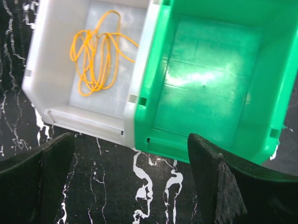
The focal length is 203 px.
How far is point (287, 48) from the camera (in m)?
0.17
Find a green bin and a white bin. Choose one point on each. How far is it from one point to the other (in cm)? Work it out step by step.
Green bin: pixel (203, 70), depth: about 24.5 cm
White bin: pixel (43, 70), depth: about 21.3 cm
Gap across the image: about 18.0 cm
Depth gap = 24.5 - 21.3 = 3.2 cm
Straight-line distance = sqrt(gap across the image^2 + depth gap^2) = sqrt(18.0^2 + 3.2^2) = 18.3 cm
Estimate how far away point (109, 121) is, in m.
0.24
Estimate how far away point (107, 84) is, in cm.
26.7
